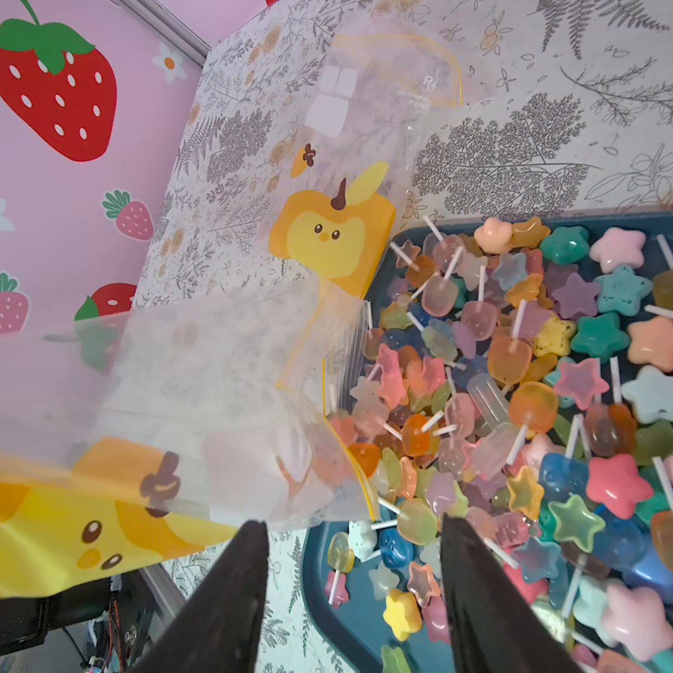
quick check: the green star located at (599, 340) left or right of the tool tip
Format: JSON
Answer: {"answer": "right"}
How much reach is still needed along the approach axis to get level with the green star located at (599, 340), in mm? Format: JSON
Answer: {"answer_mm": 99}
